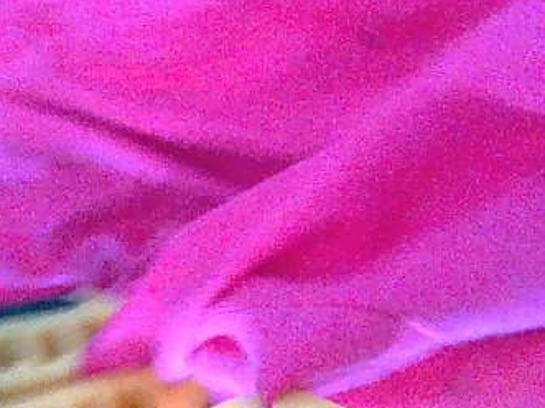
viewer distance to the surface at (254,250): 6.0 inches.
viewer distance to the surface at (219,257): 6.3 inches.
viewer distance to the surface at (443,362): 6.9 inches.
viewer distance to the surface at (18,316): 6.8 inches.
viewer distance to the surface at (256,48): 7.8 inches.
